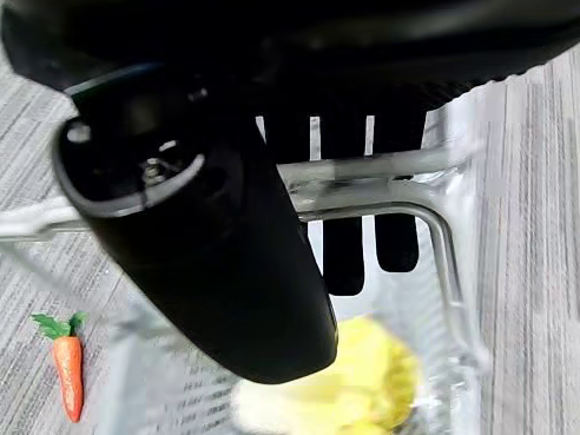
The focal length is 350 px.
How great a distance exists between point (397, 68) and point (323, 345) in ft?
0.208

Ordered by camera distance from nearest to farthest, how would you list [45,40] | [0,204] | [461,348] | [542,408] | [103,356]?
[45,40], [461,348], [542,408], [103,356], [0,204]

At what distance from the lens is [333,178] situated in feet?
0.306

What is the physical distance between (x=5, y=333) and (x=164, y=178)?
855 mm

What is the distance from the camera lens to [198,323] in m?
0.070

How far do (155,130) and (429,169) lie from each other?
0.227 ft

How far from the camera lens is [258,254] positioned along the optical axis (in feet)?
0.207

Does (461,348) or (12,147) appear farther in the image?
(12,147)

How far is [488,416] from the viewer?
0.520 m

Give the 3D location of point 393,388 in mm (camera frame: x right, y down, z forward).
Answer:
(91, 152, 305)

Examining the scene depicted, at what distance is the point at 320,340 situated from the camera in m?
0.084

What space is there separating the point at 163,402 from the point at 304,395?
0.118m

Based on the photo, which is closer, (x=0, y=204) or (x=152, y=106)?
(x=152, y=106)

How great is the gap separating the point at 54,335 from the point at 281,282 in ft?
2.554

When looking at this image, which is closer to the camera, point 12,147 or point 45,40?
point 45,40

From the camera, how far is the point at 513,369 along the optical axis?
0.546m

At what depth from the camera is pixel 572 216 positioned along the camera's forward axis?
0.663 meters

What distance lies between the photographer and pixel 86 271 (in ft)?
2.436

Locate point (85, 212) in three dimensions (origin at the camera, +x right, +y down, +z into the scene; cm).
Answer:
(-3.1, -0.1, 5.6)

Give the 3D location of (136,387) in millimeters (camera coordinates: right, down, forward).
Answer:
(-119, 132, 282)

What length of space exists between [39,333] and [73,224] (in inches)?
28.37

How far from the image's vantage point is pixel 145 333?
0.291 m

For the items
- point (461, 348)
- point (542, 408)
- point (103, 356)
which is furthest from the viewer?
point (103, 356)
